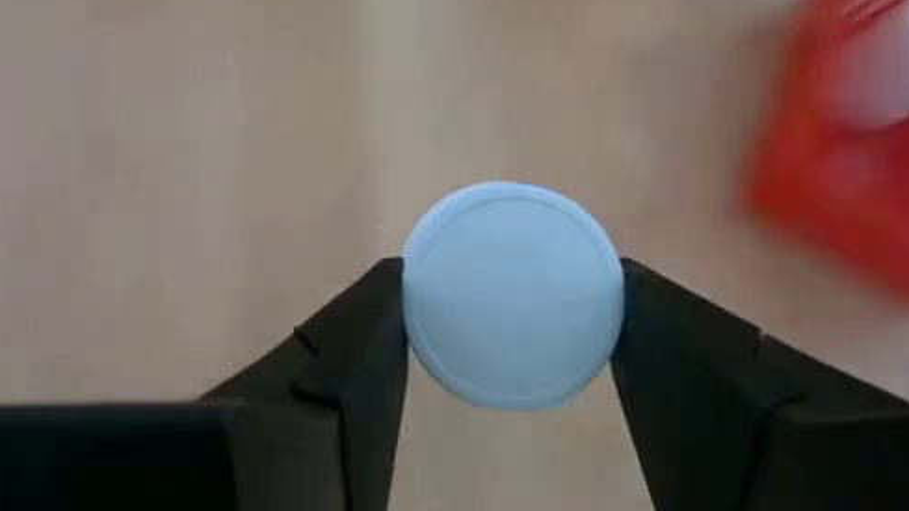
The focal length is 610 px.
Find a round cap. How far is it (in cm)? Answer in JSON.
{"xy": [512, 290], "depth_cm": 8.8}
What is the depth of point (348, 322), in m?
0.078
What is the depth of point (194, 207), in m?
0.199
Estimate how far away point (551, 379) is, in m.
0.087
